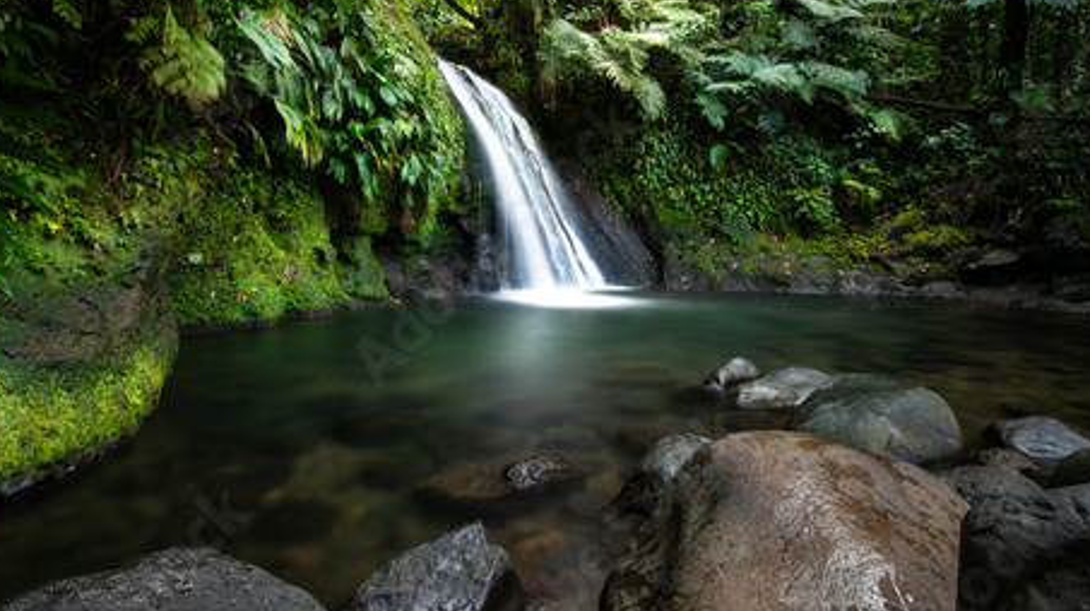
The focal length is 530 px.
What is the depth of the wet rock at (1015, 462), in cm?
263.3
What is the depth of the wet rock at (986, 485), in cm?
203.1
